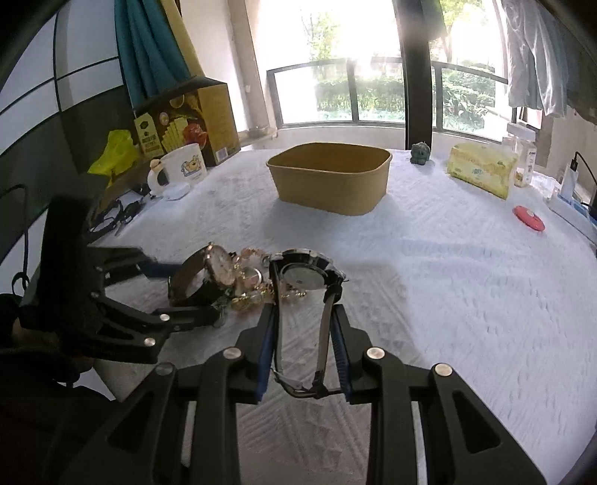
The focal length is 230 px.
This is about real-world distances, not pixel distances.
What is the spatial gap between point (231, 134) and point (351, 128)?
5.032ft

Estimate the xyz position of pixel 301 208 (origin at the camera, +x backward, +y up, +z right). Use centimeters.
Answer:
(-29.7, 5.4, 0.0)

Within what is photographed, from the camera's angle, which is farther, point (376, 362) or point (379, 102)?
point (379, 102)

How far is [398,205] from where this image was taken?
27.1 cm

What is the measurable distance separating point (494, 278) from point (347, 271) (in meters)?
0.146

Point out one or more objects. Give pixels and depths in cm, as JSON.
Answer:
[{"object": "white-clothed table", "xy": [466, 269], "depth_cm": 17.2}]

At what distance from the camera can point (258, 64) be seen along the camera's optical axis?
1.540 meters

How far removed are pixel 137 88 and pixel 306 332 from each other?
2.860ft

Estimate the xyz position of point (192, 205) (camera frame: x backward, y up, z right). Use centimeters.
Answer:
(-37.4, 8.1, -19.6)

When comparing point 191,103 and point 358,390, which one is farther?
point 191,103

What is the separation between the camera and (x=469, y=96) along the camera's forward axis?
46.32 inches

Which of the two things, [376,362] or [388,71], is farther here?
[388,71]

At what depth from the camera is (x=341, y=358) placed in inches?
3.04

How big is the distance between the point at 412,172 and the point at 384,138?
1639mm

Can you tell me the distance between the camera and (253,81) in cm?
165.1

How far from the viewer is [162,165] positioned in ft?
1.321

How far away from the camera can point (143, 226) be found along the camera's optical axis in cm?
34.9

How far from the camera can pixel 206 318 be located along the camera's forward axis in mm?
168
